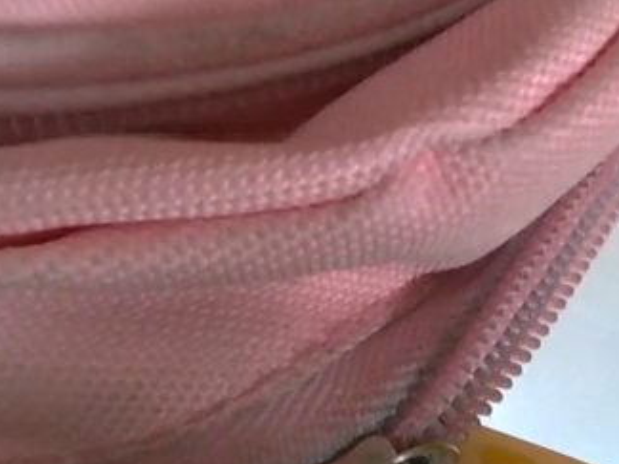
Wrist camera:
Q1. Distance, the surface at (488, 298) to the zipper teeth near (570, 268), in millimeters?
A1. 13mm

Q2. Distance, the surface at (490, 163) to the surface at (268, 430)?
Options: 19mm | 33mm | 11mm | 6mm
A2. 33mm

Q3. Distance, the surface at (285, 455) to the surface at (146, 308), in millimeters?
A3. 19mm

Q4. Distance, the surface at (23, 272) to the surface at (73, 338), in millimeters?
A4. 8mm

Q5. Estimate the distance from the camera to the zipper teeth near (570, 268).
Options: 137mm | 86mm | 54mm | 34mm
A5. 86mm

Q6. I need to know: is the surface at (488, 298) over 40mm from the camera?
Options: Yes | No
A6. Yes

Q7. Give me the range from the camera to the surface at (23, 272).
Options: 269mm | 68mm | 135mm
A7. 68mm

